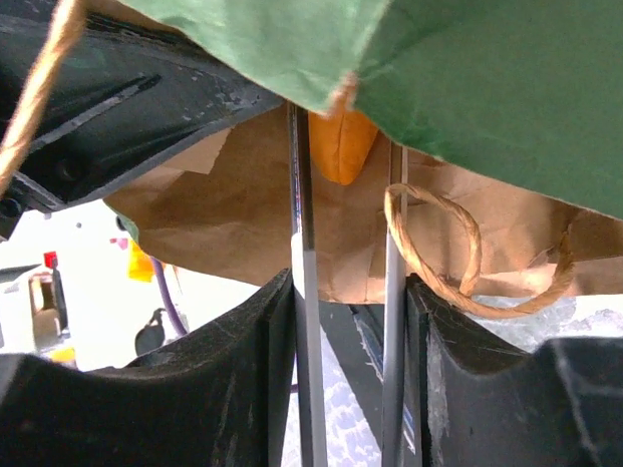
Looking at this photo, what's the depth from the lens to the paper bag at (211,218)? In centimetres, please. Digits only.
18.6
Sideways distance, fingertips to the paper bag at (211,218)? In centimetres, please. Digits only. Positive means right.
-6.3
